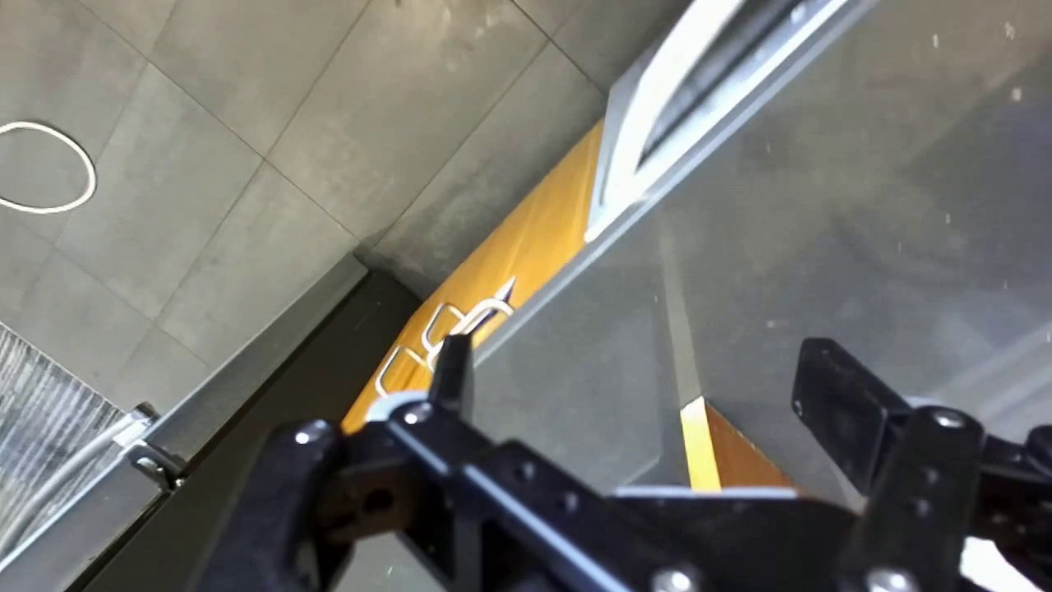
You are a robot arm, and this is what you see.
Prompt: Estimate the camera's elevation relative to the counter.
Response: 0.350 metres.

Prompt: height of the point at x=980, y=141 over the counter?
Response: 0.000 metres.

